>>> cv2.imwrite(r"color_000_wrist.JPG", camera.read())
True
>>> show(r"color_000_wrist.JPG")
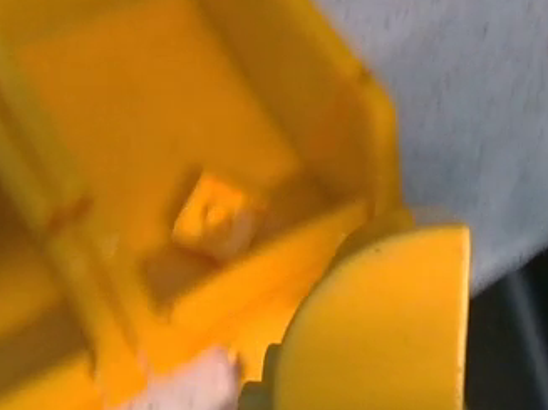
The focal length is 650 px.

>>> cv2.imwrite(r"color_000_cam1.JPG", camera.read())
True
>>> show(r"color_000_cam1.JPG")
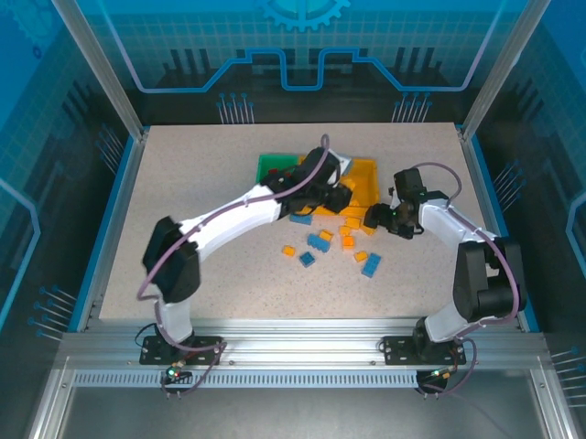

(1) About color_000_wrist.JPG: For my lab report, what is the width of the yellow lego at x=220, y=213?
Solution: 0.034 m
